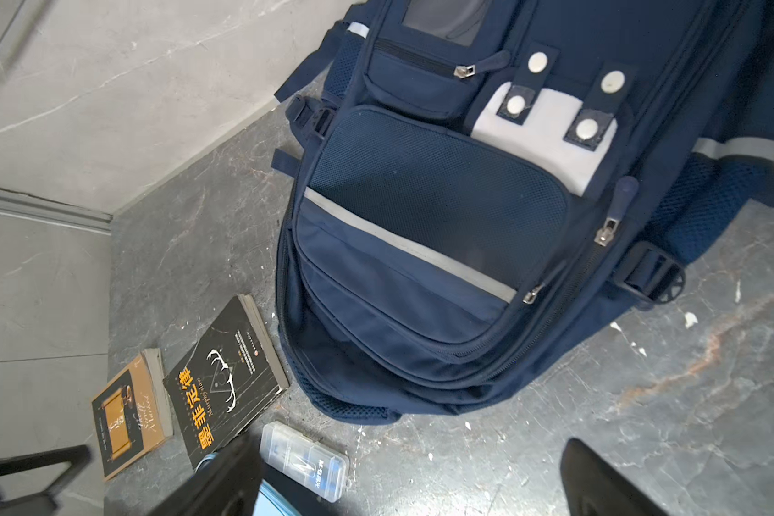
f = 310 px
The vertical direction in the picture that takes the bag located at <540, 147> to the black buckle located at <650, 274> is down.
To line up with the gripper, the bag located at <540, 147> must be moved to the left in this image.
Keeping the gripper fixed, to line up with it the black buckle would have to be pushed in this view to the left.
